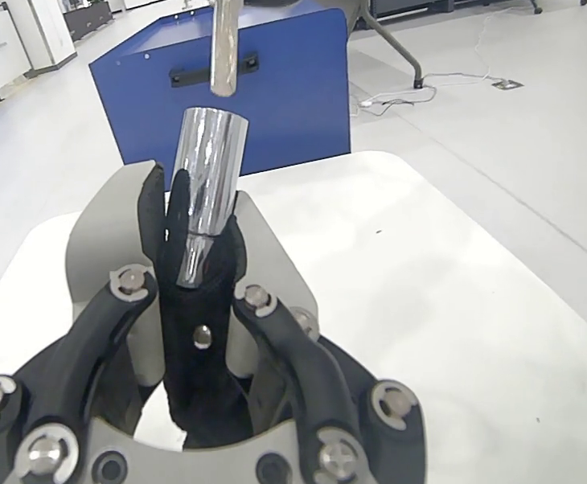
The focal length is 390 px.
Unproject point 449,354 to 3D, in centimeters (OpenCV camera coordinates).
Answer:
(12.0, 8.8, 34.9)

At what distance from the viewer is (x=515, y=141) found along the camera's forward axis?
1.926 meters

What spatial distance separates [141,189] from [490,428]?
29.8 centimetres

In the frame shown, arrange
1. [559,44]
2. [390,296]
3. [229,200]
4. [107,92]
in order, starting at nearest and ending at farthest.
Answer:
1. [229,200]
2. [390,296]
3. [107,92]
4. [559,44]

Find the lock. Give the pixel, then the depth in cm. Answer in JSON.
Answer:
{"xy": [207, 178], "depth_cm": 10.5}

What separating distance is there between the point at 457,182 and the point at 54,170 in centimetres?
224.1

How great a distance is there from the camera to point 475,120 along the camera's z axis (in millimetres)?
2147

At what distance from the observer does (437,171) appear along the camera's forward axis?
1803 millimetres

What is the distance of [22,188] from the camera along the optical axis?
80.48 inches

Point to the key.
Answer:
[223,48]

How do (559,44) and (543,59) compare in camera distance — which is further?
(559,44)

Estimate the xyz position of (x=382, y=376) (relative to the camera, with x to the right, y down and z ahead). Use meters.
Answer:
(0.067, 0.104, 0.336)

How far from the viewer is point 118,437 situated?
6.1 centimetres

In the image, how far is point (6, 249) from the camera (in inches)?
60.95

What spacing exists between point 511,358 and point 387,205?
0.766 feet

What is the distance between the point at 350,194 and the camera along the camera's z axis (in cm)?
55.3

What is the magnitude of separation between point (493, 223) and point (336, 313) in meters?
1.278

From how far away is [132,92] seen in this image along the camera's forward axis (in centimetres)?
57.7

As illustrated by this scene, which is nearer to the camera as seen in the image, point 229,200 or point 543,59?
point 229,200
